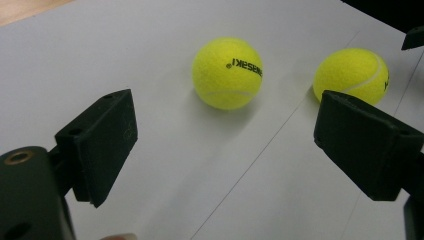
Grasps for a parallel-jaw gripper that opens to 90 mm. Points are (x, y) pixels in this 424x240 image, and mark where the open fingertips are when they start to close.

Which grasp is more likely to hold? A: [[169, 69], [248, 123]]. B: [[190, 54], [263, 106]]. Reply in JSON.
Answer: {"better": "B", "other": "slips"}

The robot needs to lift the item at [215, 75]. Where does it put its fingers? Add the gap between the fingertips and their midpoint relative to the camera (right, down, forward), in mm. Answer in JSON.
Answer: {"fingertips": [[183, 70], [265, 79]], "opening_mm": 78, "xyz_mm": [14, -42, 203]}

